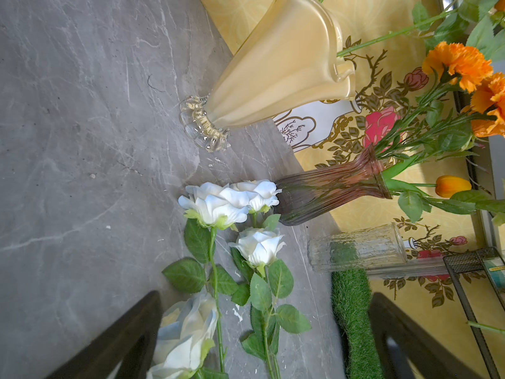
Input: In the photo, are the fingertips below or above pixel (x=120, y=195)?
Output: Below
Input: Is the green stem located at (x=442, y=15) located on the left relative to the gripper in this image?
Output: No
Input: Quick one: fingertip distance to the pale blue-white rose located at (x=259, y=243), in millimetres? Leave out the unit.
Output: 204
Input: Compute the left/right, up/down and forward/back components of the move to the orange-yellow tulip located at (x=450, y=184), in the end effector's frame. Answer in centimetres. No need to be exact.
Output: right by 30, down by 7, forward by 24
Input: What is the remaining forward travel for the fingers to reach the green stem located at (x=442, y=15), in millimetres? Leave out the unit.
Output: 301
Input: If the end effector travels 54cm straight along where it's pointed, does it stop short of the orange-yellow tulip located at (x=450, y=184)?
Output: No
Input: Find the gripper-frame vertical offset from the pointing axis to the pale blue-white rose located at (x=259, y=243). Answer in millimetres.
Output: down by 116
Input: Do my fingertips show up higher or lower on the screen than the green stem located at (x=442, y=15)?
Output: Lower
